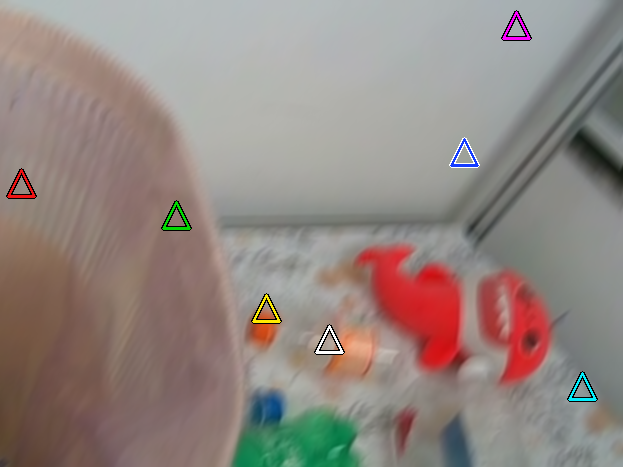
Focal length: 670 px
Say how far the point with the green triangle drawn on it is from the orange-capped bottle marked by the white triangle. around 373 millimeters
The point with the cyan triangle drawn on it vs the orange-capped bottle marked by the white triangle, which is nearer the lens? the orange-capped bottle marked by the white triangle
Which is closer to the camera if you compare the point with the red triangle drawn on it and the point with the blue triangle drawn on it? the point with the red triangle drawn on it
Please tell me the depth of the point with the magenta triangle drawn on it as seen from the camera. around 812 millimeters
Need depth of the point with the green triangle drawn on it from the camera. around 251 millimeters
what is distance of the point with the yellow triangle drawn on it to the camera around 666 millimeters
